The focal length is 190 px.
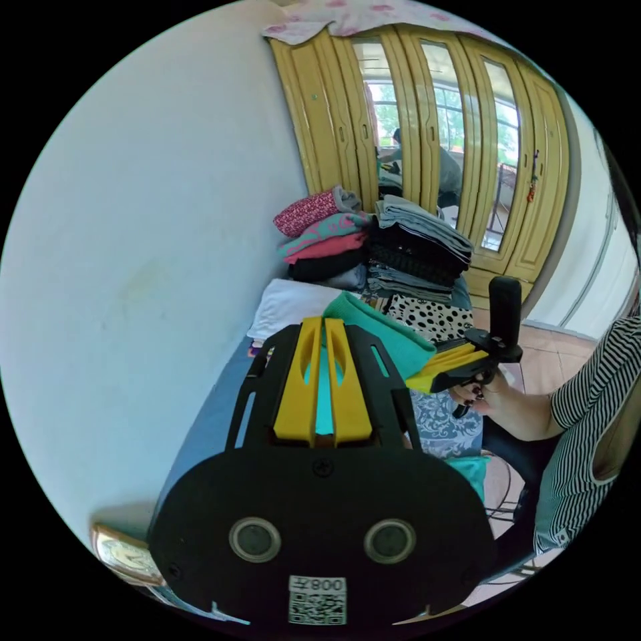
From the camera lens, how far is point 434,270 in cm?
80.2

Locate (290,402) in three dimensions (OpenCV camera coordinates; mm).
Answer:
(-13, 30, 72)

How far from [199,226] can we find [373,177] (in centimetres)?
111.0

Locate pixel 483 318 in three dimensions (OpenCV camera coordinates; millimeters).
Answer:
(1676, -86, 1556)

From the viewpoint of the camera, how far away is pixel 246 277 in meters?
0.93

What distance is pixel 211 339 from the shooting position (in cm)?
80.0

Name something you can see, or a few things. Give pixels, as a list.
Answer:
- cloth (377, 331)

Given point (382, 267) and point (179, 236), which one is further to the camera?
point (382, 267)

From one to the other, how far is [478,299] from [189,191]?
237.6cm

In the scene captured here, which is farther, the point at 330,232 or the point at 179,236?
the point at 330,232

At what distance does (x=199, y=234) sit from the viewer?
24.89 inches

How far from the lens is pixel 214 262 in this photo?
0.74m

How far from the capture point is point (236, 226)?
0.80 meters

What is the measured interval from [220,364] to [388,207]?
1086 mm

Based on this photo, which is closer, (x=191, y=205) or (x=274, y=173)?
(x=191, y=205)

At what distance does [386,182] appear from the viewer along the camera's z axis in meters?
1.03

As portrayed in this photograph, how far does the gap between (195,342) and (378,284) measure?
977 mm

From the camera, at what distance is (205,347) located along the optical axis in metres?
0.77
